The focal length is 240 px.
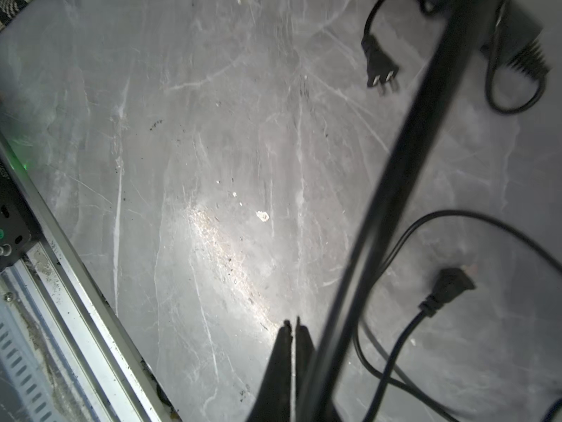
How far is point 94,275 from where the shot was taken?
0.27 metres

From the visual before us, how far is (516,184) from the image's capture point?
7.92 inches

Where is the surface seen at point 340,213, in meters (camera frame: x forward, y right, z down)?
(0.226, 0.058, 0.002)

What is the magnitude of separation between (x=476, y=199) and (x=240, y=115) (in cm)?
23.5

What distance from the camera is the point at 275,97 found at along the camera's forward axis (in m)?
0.24

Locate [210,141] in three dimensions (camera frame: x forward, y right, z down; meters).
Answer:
(0.250, -0.073, -0.068)

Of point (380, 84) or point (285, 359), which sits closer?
point (285, 359)

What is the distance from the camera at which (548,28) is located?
0.20m

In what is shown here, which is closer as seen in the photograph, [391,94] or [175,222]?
[391,94]

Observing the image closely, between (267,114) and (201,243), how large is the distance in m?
0.14

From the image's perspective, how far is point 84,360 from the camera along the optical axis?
0.888ft

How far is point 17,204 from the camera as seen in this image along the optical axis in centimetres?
27.9

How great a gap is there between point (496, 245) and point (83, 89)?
0.46 m

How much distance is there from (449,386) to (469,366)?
2.4 cm

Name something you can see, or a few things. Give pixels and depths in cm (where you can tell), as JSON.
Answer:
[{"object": "plug", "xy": [380, 69], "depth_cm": 20.9}, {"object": "cord", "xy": [446, 213]}]

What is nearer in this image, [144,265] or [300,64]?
[300,64]

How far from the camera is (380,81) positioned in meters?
0.22

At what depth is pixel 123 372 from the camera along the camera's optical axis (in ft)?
0.86
